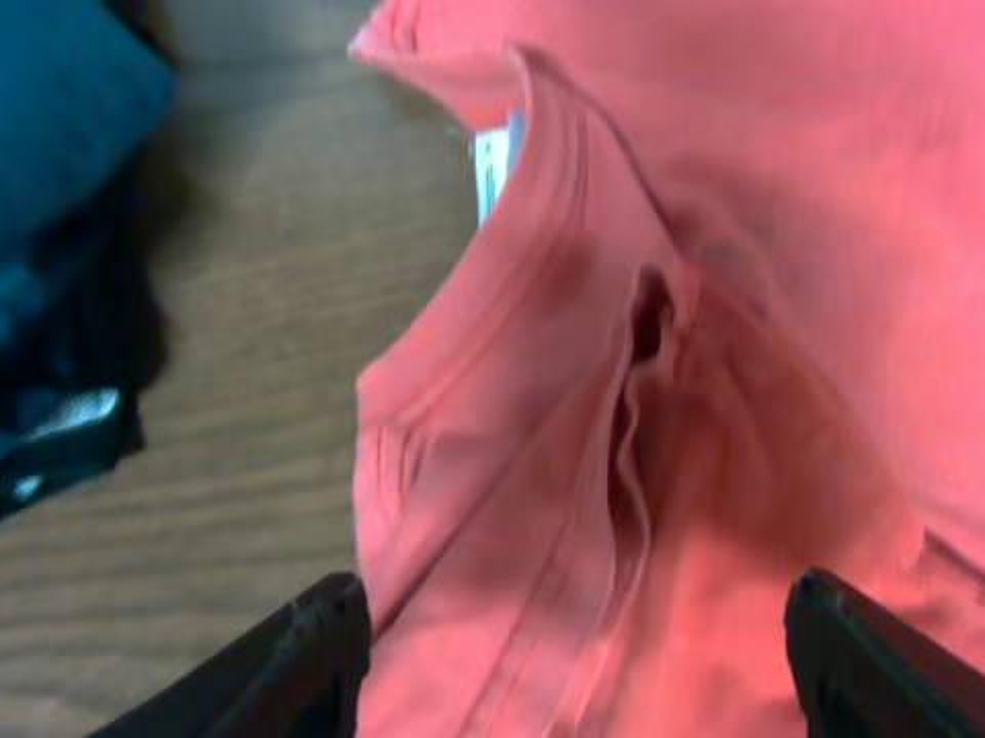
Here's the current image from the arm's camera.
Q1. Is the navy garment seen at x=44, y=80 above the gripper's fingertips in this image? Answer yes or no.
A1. Yes.

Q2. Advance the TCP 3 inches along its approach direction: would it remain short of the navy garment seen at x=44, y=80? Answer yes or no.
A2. Yes.

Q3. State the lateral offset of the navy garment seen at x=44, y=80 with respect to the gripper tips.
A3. Left by 0.125 metres.

